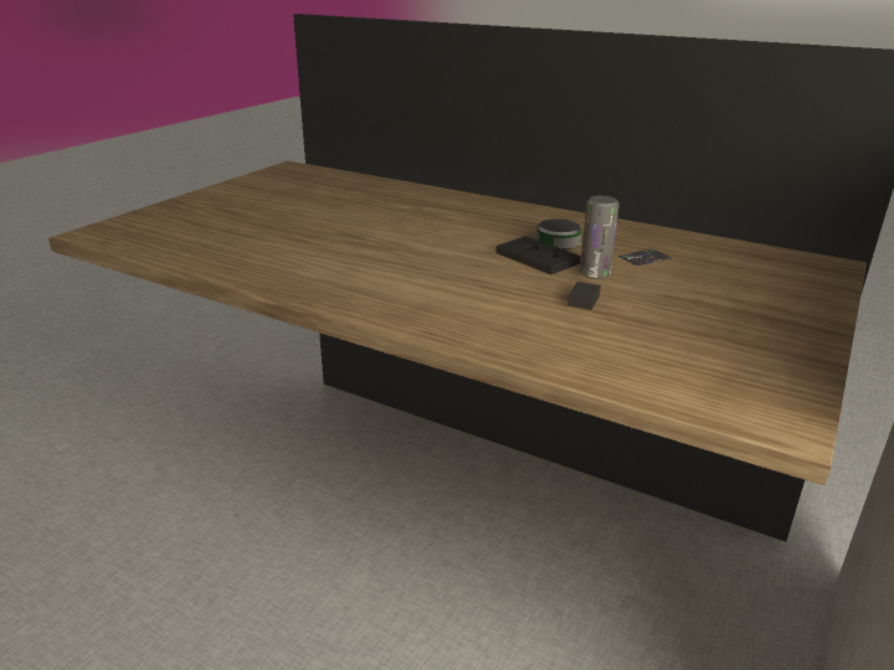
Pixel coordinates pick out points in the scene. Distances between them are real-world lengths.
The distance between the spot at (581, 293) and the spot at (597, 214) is 14.4cm.
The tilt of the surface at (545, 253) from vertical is 87 deg.
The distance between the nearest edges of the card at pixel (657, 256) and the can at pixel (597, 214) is 6.3cm.
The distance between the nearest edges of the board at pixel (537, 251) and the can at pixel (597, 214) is 2.1cm.
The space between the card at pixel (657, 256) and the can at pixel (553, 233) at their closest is 8.0cm.
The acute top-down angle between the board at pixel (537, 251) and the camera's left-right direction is 48 deg.
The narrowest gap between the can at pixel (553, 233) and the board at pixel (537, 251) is 1.0cm.
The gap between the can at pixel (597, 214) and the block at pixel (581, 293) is 6.2cm.
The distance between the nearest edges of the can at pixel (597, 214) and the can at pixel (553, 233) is 9.1cm.
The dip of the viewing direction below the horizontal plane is 28 deg.
